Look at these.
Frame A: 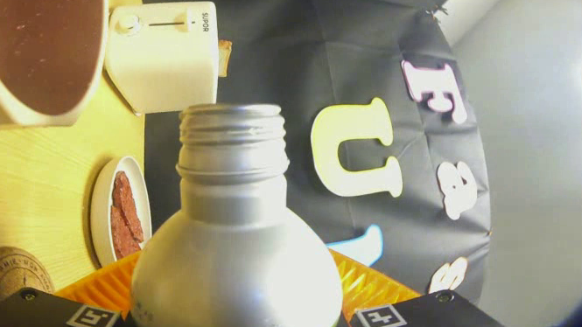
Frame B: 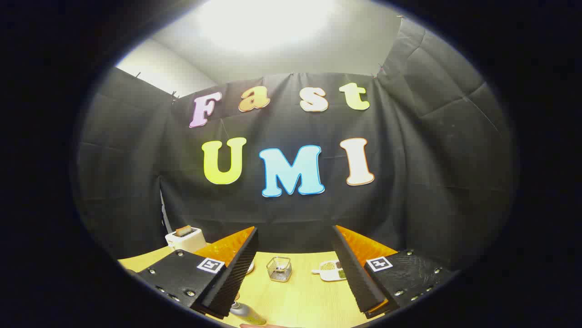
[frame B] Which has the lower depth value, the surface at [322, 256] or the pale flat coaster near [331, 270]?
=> The pale flat coaster near [331, 270], I think.
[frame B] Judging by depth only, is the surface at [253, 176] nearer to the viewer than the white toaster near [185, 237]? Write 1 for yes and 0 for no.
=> 0
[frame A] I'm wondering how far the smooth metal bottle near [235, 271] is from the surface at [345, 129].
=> 29.7 inches
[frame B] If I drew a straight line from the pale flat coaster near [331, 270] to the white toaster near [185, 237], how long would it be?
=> They're about 25.5 inches apart.
